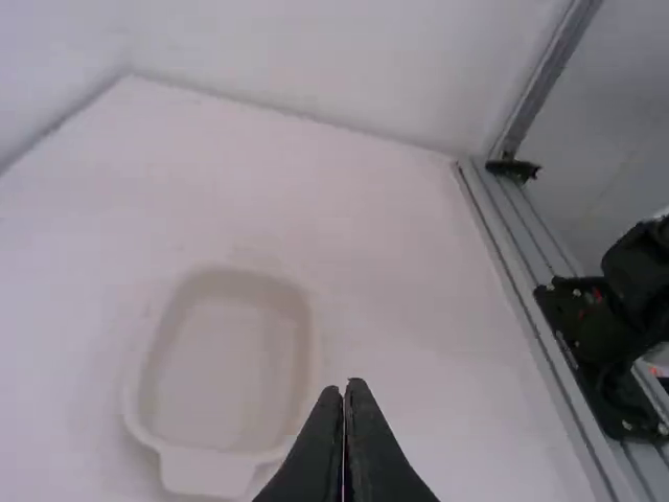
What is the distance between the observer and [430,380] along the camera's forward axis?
0.42 m

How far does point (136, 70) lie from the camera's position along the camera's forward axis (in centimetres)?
80.4

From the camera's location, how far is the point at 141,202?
0.52 meters

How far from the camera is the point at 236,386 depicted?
361 mm

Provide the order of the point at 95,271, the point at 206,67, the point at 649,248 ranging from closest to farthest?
1. the point at 649,248
2. the point at 95,271
3. the point at 206,67

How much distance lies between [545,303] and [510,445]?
19.4cm

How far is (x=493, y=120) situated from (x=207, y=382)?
30.51 inches

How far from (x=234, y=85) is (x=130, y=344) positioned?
62.3cm

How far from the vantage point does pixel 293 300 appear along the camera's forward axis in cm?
42.2

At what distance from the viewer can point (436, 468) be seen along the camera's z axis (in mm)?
354

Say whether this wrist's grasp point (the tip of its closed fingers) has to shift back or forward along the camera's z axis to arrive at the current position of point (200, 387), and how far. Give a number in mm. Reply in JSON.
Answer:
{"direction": "forward", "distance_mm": 256}

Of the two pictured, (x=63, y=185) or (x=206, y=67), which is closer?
(x=63, y=185)

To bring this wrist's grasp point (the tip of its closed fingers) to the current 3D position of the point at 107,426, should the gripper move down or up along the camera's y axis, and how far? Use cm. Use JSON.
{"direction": "down", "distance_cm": 9.7}

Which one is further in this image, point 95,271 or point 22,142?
point 22,142

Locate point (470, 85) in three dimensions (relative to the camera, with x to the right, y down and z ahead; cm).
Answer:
(25.6, -34.1, 81.5)

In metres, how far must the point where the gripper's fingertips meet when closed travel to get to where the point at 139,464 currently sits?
0.28

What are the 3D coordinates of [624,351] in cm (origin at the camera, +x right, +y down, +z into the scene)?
(28.3, 9.7, 40.6)

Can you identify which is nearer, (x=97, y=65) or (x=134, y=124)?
(x=134, y=124)

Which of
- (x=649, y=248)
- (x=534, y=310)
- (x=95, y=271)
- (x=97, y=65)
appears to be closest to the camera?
(x=649, y=248)

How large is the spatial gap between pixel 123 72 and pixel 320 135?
0.40 metres

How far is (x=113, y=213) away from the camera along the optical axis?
0.49m

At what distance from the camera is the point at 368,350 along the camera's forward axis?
1.421 feet

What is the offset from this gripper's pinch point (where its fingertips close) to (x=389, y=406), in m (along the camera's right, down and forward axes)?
(0.043, 0.110, 0.294)

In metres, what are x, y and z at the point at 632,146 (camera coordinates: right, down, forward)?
(0.651, -0.243, 0.909)

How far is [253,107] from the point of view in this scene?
82.8 cm

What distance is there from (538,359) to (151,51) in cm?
85.0

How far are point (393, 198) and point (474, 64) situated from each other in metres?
0.34
